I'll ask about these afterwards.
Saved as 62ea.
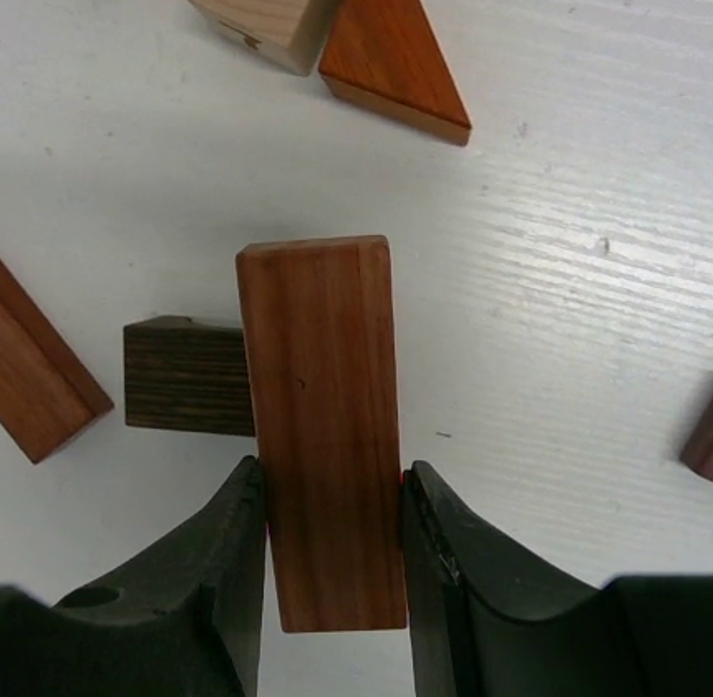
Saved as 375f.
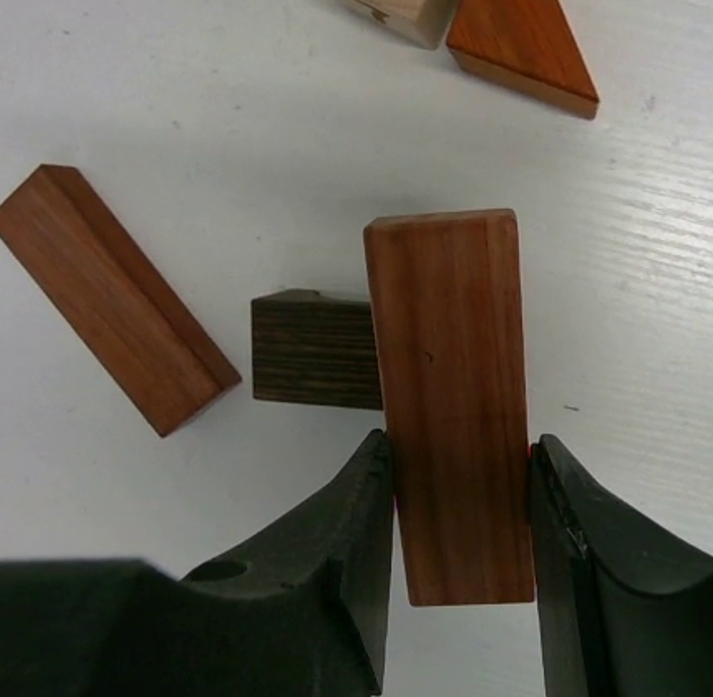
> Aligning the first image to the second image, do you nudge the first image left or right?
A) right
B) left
A
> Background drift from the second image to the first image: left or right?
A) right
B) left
B
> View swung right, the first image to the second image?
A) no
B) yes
A
